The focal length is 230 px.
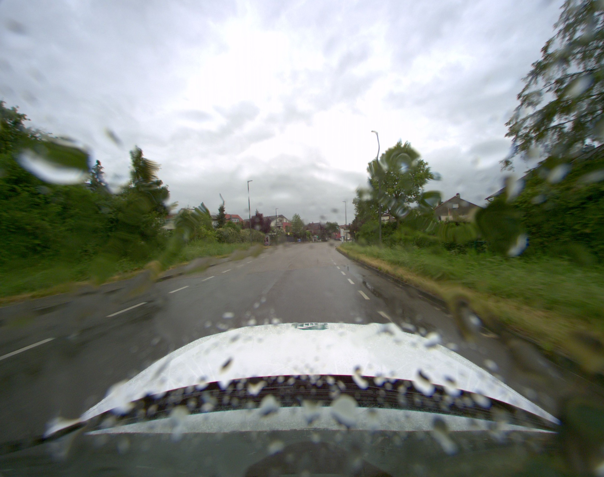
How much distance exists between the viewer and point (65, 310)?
16.6 ft

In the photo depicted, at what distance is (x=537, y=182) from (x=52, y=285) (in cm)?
1684

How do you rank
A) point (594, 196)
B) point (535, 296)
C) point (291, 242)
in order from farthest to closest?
1. point (291, 242)
2. point (594, 196)
3. point (535, 296)

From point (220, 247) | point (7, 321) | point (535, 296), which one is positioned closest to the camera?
point (535, 296)

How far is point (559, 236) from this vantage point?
6975 mm

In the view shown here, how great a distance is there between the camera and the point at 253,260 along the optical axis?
1585 cm

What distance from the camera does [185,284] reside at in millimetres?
7848

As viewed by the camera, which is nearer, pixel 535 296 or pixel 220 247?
pixel 535 296

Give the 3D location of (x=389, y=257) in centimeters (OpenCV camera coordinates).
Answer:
(385, 93, 1044)

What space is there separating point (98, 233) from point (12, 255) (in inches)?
118

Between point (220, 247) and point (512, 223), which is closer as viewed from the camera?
point (512, 223)

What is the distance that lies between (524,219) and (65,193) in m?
18.4

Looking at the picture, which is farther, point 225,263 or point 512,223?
point 225,263

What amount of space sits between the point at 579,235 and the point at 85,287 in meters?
14.9

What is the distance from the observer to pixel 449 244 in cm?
1261

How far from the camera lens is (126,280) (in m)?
8.22

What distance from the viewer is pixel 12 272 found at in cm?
689

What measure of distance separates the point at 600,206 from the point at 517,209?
7.69 feet

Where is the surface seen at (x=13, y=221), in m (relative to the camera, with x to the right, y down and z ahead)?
(-9.86, -0.51, 7.60)

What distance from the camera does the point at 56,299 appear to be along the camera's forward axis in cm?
560

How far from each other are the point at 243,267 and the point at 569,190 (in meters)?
12.9

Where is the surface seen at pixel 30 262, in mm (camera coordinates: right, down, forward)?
(-9474, 854, 7771)

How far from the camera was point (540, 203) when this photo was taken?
295 inches
